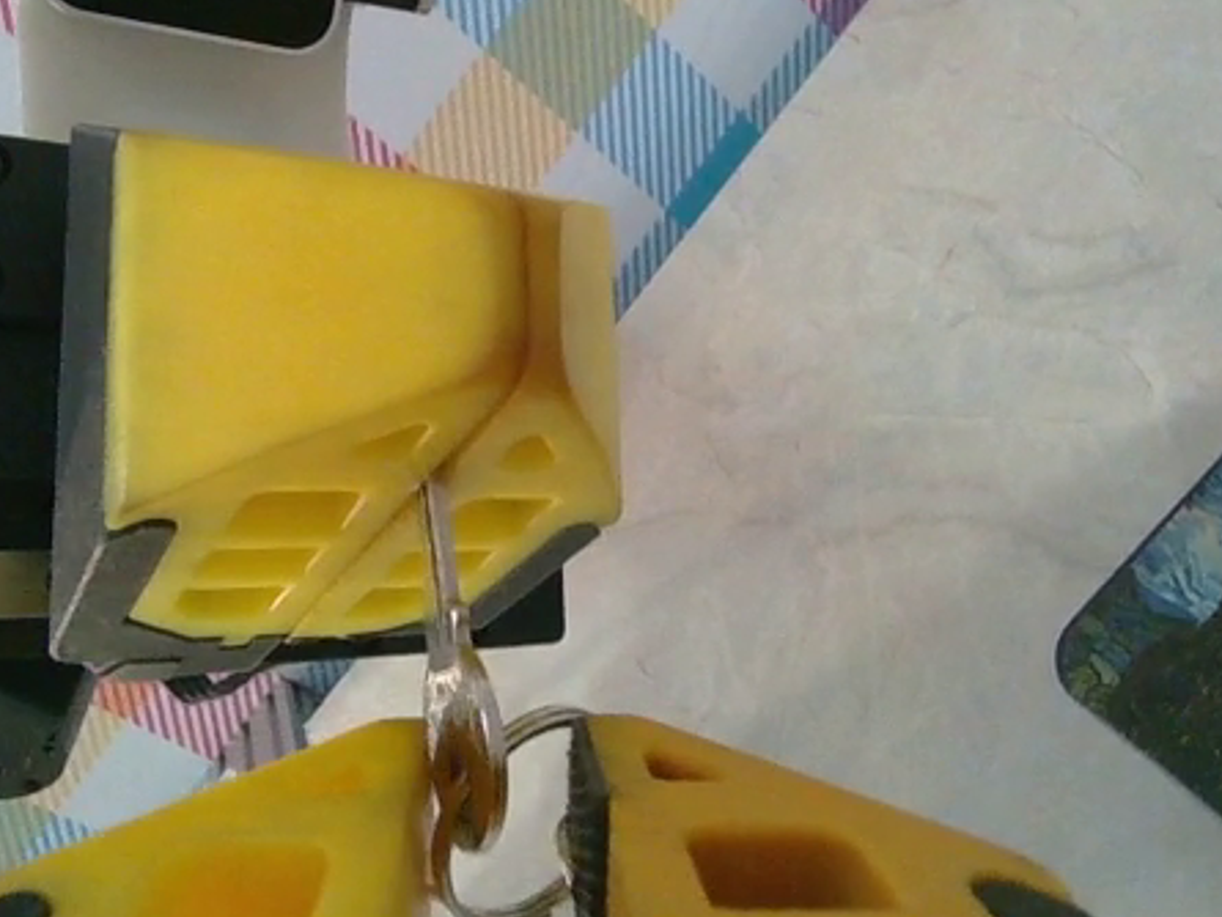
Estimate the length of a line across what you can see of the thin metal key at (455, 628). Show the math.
Real size: about 2.9 cm
Edge pixels: (444, 486), (474, 850)
Size in pixels = sqrt((474 - 444)^2 + (850 - 486)^2) = 365 px
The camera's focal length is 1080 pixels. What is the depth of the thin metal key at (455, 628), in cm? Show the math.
Distance = focal length * real size / size in pixels = 1080 * 2.9 / 365 = 8.6 cm
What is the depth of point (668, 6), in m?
0.735
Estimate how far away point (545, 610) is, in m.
0.165
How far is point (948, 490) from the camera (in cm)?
41.3
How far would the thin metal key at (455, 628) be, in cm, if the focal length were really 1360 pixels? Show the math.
Distance = focal length * real size / size in pixels = 1360 * 2.9 / 365 = 10.8 cm
